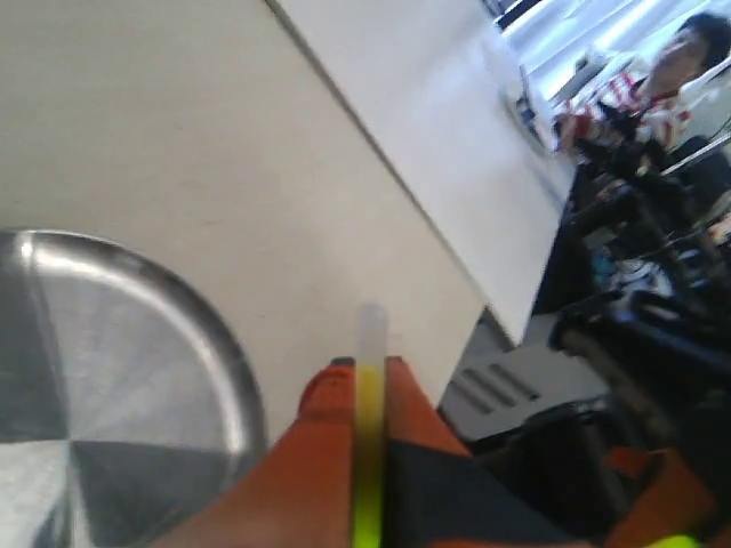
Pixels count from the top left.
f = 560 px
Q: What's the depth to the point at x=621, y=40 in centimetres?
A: 301.6 centimetres
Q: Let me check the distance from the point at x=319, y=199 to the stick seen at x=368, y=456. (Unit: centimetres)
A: 52.6 centimetres
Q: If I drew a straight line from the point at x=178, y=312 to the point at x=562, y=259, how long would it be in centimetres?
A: 106.0 centimetres
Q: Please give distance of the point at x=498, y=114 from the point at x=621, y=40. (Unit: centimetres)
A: 208.6 centimetres
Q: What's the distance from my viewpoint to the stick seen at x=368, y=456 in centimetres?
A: 10.4 centimetres
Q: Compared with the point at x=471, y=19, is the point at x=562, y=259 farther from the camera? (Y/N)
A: N
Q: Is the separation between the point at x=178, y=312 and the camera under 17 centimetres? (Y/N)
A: N
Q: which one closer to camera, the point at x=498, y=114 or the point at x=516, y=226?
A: the point at x=516, y=226
